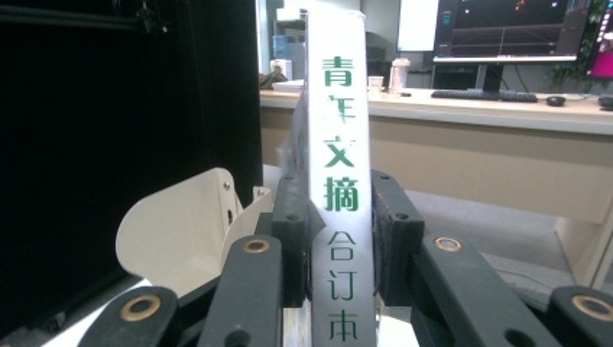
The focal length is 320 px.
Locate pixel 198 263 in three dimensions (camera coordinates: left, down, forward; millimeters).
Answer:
(131, 110, 384)

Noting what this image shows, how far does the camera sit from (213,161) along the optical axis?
1420 millimetres

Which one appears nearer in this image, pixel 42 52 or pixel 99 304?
pixel 42 52

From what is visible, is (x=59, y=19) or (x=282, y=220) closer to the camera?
(x=282, y=220)

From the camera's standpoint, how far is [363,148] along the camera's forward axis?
0.099 m

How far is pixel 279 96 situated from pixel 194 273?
139.8 cm

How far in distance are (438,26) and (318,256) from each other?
6.039 ft

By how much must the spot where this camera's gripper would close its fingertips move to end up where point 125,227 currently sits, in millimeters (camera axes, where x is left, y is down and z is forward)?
(174, 42, 172)

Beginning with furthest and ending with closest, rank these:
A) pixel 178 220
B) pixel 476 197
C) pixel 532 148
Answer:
pixel 476 197, pixel 532 148, pixel 178 220

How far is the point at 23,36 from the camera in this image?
34.64 inches

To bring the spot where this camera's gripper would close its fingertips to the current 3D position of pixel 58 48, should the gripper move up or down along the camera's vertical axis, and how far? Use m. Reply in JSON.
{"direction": "up", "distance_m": 0.391}

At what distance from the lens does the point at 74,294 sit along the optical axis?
1.149m

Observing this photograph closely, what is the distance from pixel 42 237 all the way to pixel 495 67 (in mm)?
2086

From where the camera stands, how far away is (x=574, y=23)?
1376 millimetres

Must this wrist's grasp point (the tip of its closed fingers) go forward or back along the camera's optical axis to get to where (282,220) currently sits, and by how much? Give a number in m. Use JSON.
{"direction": "back", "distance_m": 0.032}

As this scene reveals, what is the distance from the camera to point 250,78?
1.258m

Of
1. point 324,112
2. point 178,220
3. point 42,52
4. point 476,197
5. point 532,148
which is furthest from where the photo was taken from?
point 476,197

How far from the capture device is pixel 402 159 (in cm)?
149.1

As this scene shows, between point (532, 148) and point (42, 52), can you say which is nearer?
point (42, 52)

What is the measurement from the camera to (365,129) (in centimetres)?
10.1

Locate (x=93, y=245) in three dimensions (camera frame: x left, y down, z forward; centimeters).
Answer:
(79.8, 26.7, 117.0)

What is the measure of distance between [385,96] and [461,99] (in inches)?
14.17

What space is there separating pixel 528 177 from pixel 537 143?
0.142m

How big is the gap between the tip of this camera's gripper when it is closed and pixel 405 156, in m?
1.443

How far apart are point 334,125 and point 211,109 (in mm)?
1349

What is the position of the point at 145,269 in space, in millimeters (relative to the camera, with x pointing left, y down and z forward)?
(160, 95, 311)

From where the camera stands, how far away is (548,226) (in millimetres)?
1830
